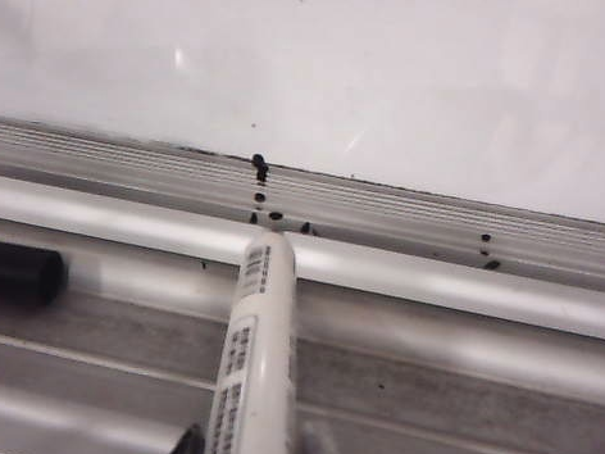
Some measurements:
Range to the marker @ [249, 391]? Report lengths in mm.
I'd estimate 104 millimetres.
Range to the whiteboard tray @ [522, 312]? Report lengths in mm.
I'd estimate 161 millimetres.
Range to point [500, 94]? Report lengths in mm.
I'd estimate 141 millimetres.
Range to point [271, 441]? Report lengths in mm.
I'd estimate 95 millimetres.
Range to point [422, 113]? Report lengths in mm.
I'd estimate 147 millimetres.
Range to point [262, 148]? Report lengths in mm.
I'd estimate 160 millimetres.
